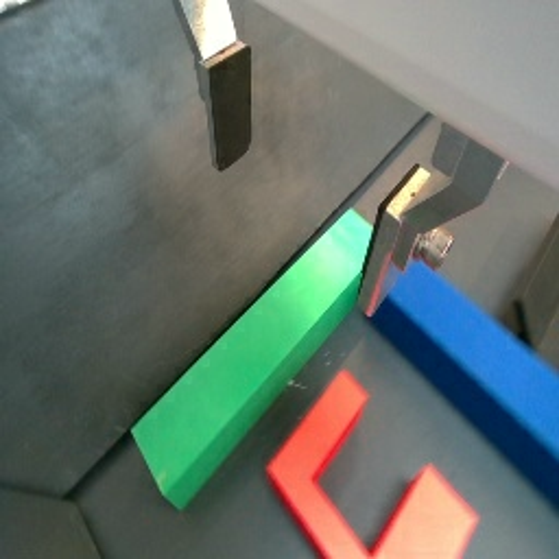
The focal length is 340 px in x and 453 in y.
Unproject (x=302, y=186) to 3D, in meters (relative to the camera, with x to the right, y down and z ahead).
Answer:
(0.026, -0.063, 0.300)

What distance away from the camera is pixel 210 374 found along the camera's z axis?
218mm

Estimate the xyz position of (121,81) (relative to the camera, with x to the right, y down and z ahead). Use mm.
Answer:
(-104, -103, 232)

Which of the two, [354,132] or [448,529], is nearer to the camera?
[448,529]

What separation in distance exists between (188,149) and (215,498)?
0.184 m

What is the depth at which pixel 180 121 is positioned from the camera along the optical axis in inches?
9.87

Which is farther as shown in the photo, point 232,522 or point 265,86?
point 265,86

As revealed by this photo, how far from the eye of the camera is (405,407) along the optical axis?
0.243 m

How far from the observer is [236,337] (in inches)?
9.01

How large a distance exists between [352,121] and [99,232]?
236 millimetres

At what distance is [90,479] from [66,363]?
0.062m

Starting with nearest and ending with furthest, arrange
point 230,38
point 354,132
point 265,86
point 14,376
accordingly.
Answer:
point 230,38 → point 14,376 → point 265,86 → point 354,132

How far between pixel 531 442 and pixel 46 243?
0.308m

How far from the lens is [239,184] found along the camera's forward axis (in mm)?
272

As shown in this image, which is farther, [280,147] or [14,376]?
[280,147]

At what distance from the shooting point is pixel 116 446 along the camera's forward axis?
235 millimetres

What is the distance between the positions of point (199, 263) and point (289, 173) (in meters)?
0.098

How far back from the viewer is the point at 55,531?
194 millimetres

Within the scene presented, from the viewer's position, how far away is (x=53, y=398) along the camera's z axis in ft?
0.695

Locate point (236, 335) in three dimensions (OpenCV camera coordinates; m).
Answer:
(-0.024, 0.027, 0.230)

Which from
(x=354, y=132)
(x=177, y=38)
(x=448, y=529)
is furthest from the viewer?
(x=354, y=132)

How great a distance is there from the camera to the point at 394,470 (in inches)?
8.81
